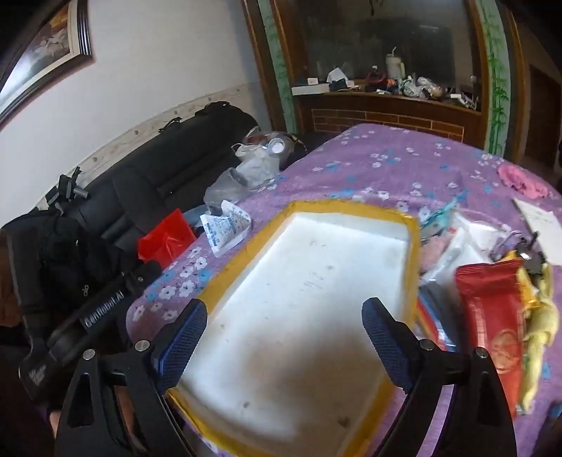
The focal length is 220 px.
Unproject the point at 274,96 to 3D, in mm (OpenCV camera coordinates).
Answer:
(-71, -1111, 1405)

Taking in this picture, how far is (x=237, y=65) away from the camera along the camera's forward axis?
4.151 ft

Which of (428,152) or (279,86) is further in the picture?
(279,86)

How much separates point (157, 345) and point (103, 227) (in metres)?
1.086

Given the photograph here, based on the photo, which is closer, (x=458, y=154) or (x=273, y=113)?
(x=458, y=154)

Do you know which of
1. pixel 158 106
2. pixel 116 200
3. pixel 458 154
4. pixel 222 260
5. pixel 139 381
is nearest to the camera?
pixel 139 381

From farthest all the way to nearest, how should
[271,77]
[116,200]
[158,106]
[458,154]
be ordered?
[271,77] → [158,106] → [116,200] → [458,154]

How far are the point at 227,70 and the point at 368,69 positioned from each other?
1.021m

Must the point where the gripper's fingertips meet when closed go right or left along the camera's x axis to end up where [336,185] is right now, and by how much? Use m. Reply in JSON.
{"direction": "right", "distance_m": 0.102}

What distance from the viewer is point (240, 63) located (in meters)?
1.272

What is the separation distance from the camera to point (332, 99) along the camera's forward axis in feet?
3.626

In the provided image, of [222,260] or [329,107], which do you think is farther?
[329,107]

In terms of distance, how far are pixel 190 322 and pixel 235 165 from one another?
1.175 m

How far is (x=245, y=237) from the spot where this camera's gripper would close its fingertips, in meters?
0.231

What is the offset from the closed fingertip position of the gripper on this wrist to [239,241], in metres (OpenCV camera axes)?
(-0.072, -0.036, 0.213)

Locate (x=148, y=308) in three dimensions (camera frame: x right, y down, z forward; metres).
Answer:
(-0.204, 0.101, 0.270)

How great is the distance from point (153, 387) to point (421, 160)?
1.997 ft

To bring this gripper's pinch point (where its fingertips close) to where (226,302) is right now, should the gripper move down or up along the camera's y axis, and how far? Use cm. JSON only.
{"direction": "down", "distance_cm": 3.0}

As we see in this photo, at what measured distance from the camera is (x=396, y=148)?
50.6 cm

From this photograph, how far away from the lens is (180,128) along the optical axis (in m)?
1.047

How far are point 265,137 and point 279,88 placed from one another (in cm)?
65.9

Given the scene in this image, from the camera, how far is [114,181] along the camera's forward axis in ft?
2.637

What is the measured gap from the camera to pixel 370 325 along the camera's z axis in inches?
3.70

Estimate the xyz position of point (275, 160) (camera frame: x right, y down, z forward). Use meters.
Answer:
(-0.047, -0.433, 1.102)

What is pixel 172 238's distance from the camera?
0.892 meters

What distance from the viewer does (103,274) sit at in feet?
1.497

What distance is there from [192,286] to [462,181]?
57.7 centimetres
